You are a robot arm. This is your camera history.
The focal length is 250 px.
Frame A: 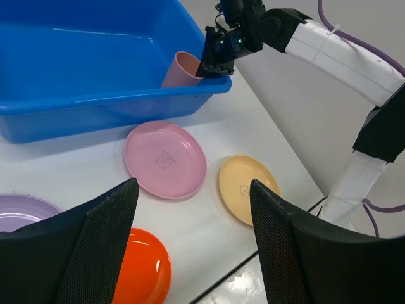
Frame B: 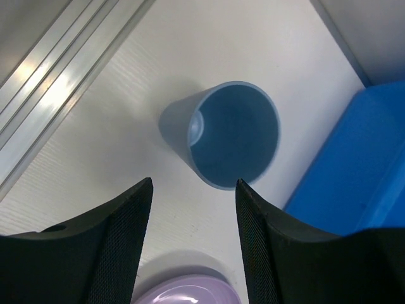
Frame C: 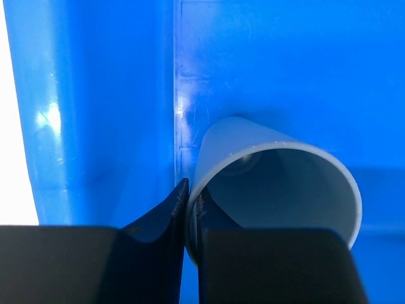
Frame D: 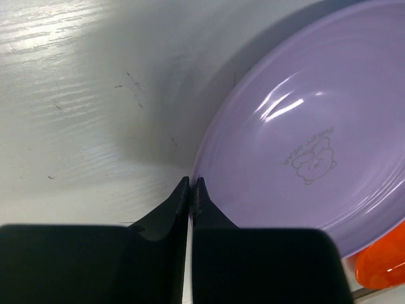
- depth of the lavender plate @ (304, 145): 18 cm
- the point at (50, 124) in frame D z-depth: 13 cm
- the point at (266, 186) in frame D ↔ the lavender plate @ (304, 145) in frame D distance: 4 cm
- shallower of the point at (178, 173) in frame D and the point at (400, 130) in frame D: the point at (178, 173) in frame D
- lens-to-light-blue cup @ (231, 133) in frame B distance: 27 cm
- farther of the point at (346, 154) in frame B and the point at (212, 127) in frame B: the point at (346, 154) in frame B
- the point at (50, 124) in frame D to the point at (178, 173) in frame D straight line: 8 cm
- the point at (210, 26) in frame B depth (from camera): 30 cm
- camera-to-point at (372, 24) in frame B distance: 37 cm
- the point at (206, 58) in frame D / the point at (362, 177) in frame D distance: 17 cm
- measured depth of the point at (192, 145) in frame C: 26 cm
